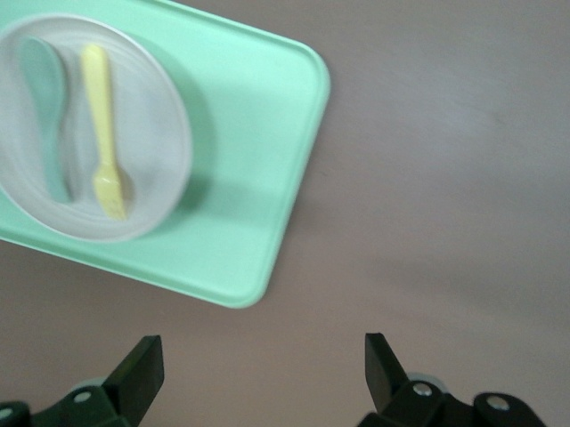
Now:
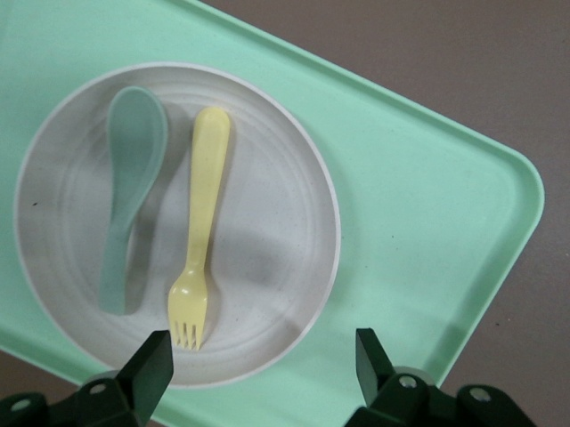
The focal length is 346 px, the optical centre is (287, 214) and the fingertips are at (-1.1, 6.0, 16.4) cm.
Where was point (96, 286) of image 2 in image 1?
[46, 185]
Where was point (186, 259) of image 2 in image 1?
[100, 157]
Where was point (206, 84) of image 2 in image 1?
[78, 27]
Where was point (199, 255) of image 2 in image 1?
[108, 153]
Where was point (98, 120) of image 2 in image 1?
[14, 66]
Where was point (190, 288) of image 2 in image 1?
[108, 178]
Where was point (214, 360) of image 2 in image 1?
[137, 226]
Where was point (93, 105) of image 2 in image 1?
[6, 55]
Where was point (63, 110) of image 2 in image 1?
out of view
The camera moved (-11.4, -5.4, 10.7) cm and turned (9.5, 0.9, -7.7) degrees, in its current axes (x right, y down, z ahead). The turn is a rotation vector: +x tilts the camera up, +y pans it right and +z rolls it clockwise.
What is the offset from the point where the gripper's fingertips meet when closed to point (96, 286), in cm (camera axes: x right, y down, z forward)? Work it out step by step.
In image 1: (46, 185)
Lens distortion: small
With the camera's turn undone = (46, 185) rotated by (-9.5, -0.9, 7.7) degrees = (42, 210)
Shift in y = 210 - 286 = -76 px
Pixels from centre = 210 - 214 = -4 px
Depth = (focal length · move down - pixels from centre · move ahead) / shift = (346 · (-5.4) - (-4) · 10.7) / (-76) = (-1868.4 - (-42.8)) / (-76) = -1825.6 / (-76) = 24.0 cm
Right of the camera = (x - centre x) · depth / focal length = (96 - 287) · 24.0 / 346 = -13.2 cm
Down from the camera = (y - centre y) · depth / focal length = (286 - 214) · 24.0 / 346 = 5.0 cm
From the fingertips = (right, down, depth) - fingertips = (-13.2, 5.0, 24.0) - (-1.1, 6.0, 16.4) = (-12.1, -1.0, 7.6) cm
Is that point where the fingertips would close? no
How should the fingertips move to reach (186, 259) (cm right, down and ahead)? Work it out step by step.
In image 1: (100, 157)
Lens distortion: small
With the camera's turn undone = (100, 157) rotated by (-9.5, -0.9, 7.7) degrees = (102, 190)
Shift in x = 102 - 186 = -84 px
Pixels from centre = 102 - 287 = -185 px
Depth = (focal length · move right - pixels from centre · move ahead) / shift = (346 · (-11.4) - (-185) · 10.7) / (-84) = (-3944.4 - (-1979.5)) / (-84) = -1964.9 / (-84) = 23.4 cm
Right of the camera = (x - centre x) · depth / focal length = (186 - 287) · 23.4 / 346 = -6.8 cm
Down from the camera = (y - centre y) · depth / focal length = (259 - 214) · 23.4 / 346 = 3.0 cm
From the fingertips = (right, down, depth) - fingertips = (-6.8, 3.0, 23.4) - (-1.1, 6.0, 16.4) = (-5.7, -3.0, 7.0) cm
Is that point where the fingertips would close? no
